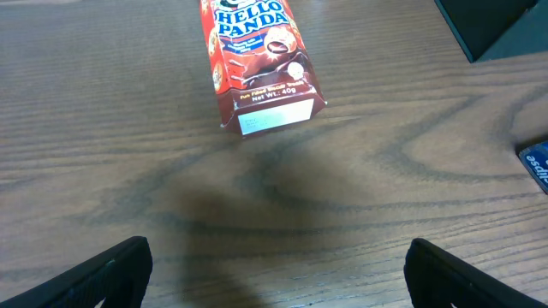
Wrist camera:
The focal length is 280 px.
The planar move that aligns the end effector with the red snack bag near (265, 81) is 0.6 centimeters to the left and 3.2 centimeters up.
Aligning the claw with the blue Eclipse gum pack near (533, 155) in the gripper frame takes 20.1 centimeters to the right and 2.3 centimeters down.
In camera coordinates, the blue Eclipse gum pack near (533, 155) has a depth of 21.4 centimeters.
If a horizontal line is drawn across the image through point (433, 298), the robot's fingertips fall above it.
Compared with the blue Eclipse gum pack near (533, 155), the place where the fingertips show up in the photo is lower.
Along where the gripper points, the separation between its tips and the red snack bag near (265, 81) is 12.4 centimeters.
